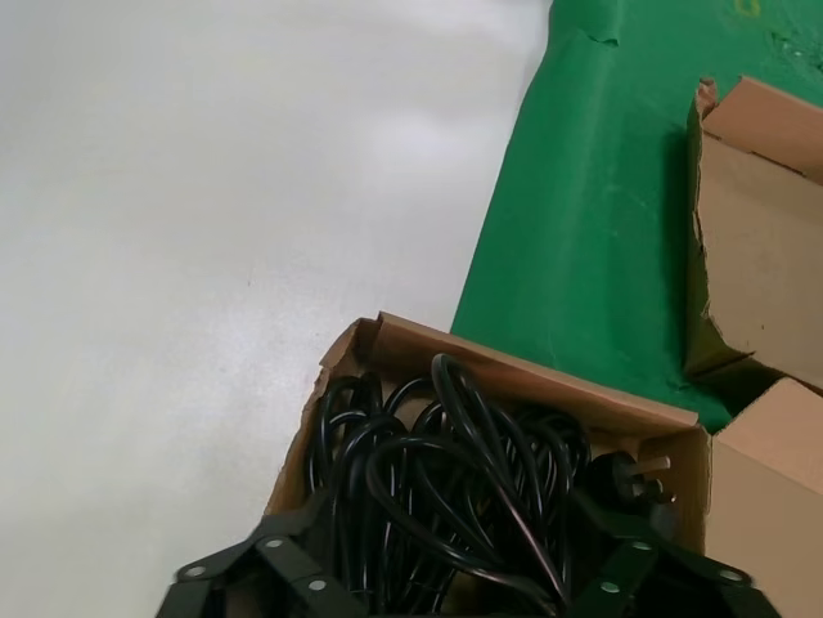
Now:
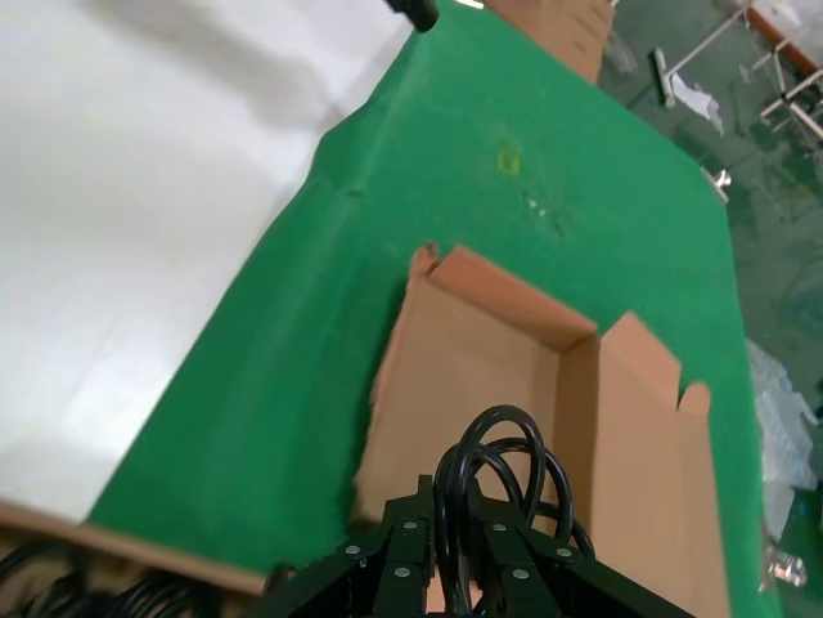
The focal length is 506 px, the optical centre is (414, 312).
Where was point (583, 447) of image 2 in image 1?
out of view
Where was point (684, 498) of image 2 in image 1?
out of view
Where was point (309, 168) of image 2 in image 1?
[547, 31]
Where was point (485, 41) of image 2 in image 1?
out of view
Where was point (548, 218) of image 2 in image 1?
[806, 58]
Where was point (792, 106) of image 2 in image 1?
out of view
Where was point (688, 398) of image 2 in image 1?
out of view
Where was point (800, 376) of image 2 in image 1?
out of view
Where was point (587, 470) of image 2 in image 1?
out of view
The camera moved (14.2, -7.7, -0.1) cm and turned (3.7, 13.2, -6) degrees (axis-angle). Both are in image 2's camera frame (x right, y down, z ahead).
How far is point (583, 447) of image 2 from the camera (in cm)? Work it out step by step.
In image 1: out of view, so can't triangulate
Depth by eye ≈ 45.6 cm
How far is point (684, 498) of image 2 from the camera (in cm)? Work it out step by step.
In image 1: out of view, so can't triangulate
Depth by eye ≈ 53.1 cm
